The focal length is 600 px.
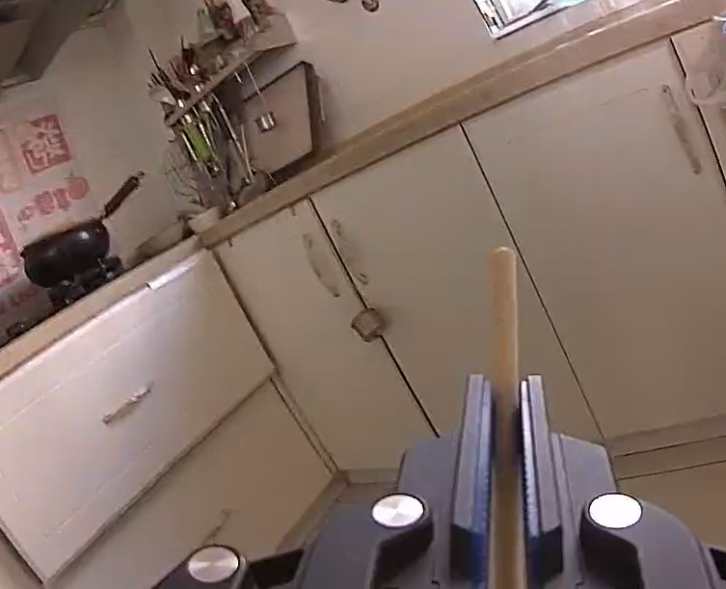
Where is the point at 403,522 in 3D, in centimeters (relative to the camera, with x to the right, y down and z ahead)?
(0.5, 3.2, 8.0)

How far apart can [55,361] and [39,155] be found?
0.917 meters

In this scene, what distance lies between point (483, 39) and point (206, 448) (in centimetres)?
117.3

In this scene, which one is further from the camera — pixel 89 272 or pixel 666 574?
pixel 89 272

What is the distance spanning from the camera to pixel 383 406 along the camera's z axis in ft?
4.347

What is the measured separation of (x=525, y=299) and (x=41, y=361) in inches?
35.78

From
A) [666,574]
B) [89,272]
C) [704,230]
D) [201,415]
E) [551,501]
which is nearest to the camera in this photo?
[666,574]

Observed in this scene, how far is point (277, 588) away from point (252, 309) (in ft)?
4.416

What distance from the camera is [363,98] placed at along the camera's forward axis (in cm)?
160.3

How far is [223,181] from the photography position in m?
1.813

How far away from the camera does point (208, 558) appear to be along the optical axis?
7.7 cm

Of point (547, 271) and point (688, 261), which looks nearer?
point (688, 261)

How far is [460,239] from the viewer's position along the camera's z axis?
1.030m

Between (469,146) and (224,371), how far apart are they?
757 millimetres

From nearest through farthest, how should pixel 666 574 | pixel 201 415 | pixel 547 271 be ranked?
1. pixel 666 574
2. pixel 547 271
3. pixel 201 415

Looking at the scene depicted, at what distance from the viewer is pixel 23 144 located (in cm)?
158.3

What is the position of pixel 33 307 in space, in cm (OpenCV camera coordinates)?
(-95.7, 5.4, 151.3)

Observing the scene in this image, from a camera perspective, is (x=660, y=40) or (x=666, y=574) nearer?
(x=666, y=574)

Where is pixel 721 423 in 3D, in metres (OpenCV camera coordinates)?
(0.638, 0.251, 0.921)

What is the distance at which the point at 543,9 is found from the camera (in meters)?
1.282

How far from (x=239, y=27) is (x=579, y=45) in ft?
3.779

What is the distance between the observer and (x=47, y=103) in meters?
1.660

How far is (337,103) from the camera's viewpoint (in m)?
1.651
